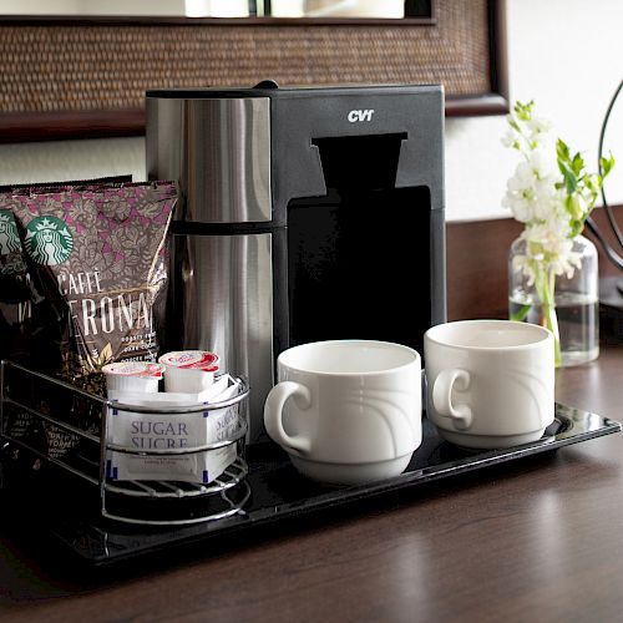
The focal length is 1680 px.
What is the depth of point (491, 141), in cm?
162.7
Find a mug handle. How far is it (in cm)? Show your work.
Location: (277, 414)
Edge pixels: (284, 381), (288, 447)
Size in pixels = sqrt((288 - 284)^2 + (447 - 381)^2) = 66 px
Physical size: about 4.3 cm
Distance = focal length * physical size / size in pixels = 1680 * 4.3 / 66 = 109.5 cm
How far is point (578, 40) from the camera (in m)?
1.686
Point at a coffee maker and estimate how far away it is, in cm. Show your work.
Location: (300, 218)
Edge pixels: (168, 303), (442, 126)
Size in pixels = sqrt((442 - 168)^2 + (303 - 126)^2) = 326 px
Physical size: about 23.1 cm
Distance = focal length * physical size / size in pixels = 1680 * 23.1 / 326 = 119.0 cm
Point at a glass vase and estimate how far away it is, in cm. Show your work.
Location: (560, 303)
Edge pixels: (520, 238), (591, 360)
Size in pixels = sqrt((591 - 520)^2 + (360 - 238)^2) = 141 px
Physical size: about 12.5 cm
Distance = focal length * physical size / size in pixels = 1680 * 12.5 / 141 = 148.9 cm
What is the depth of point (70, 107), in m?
1.332
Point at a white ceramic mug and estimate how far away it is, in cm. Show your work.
Location: (347, 409)
Edge pixels: (264, 411), (420, 408)
Size in pixels = sqrt((420 - 264)^2 + (411 - 408)^2) = 156 px
Physical size: about 10.2 cm
Distance = focal length * physical size / size in pixels = 1680 * 10.2 / 156 = 109.8 cm
